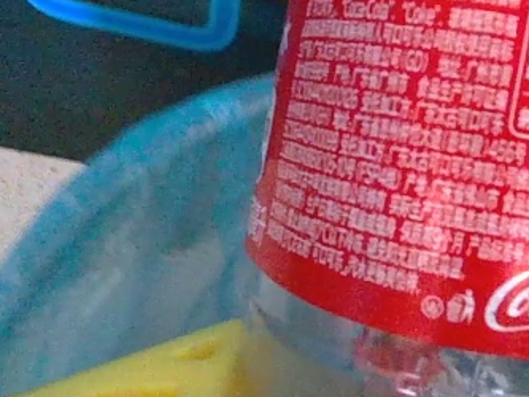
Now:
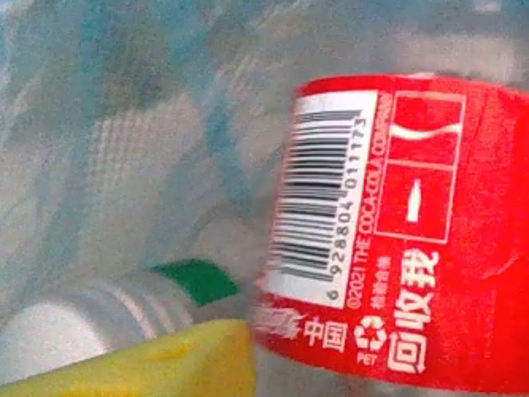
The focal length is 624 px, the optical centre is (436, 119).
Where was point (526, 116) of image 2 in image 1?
moved
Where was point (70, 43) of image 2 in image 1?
[166, 200]
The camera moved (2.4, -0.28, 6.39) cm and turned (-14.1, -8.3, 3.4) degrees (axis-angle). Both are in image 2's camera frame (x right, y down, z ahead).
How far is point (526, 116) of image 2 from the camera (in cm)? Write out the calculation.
In image 1: it moved, so can't triangulate
Estimated depth ~ 10.0 cm
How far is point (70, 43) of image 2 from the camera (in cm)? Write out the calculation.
In image 1: (166, 200)
Lens distortion: small
Corrected for the turn = (166, 200) rotated by (14.1, 8.3, -3.4) degrees = (269, 58)
Shift in x = 269 - 70 = 199 px
Pixels from centre = 269 - 436 = -167 px
Depth = (focal length * move right - pixels from centre * move ahead) / shift = (624 * 2.4 - (-167) * 6.39) / 199 = (1497.6 - (-1067.13)) / 199 = 2564.73 / 199 = 12.9 cm
